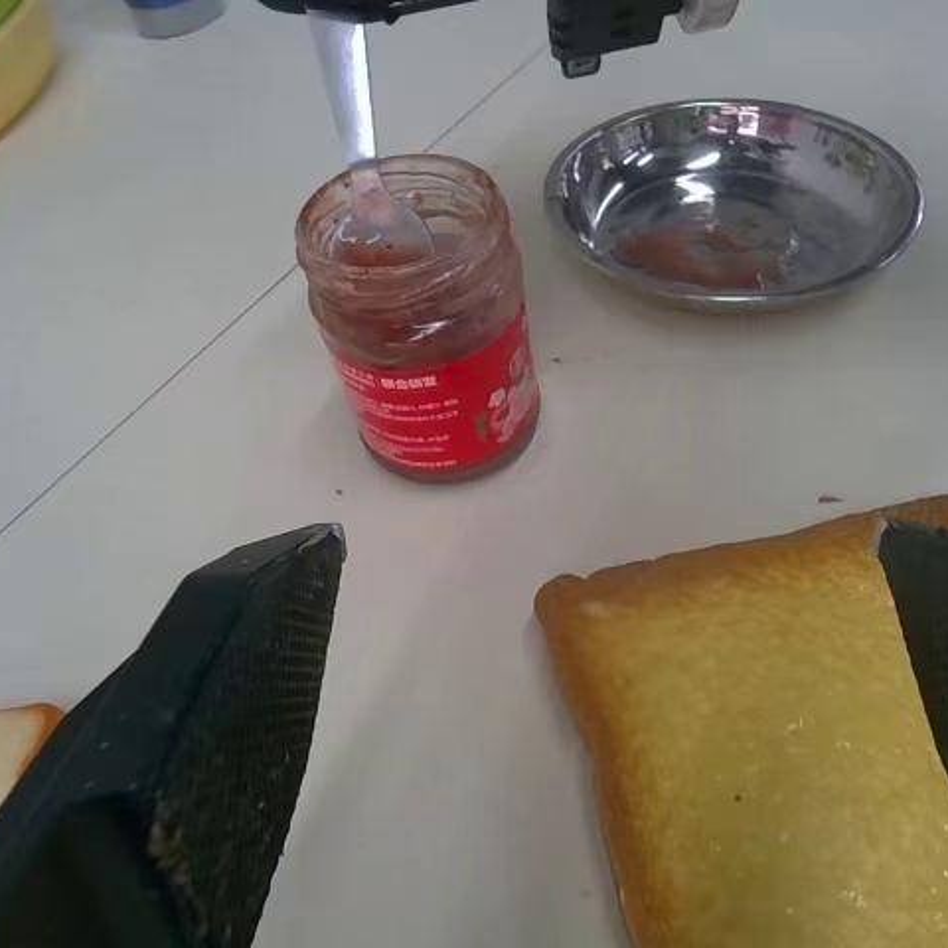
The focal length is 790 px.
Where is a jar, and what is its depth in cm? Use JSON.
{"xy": [421, 315], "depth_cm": 19.3}
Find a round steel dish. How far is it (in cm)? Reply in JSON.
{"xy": [735, 190], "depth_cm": 32.6}
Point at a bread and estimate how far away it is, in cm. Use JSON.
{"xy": [785, 733], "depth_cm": 16.2}
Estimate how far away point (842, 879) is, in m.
0.14
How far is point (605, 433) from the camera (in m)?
0.25
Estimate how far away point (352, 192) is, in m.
0.20
